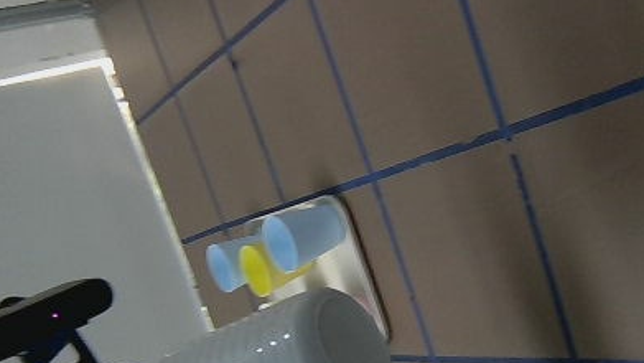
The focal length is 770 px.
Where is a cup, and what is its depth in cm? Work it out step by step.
Location: (297, 235)
Endpoints: (267, 250), (340, 214)
Apparent size = sqrt((340 - 267)^2 + (250 - 214)^2) = 81 px
Actual size: about 10.5 cm
Distance from the camera = focal length * actual size / apparent size = 770 * 10.5 / 81 = 99.8 cm
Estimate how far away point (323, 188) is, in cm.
101.0
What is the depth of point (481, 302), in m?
0.85
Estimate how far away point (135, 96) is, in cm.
136.6
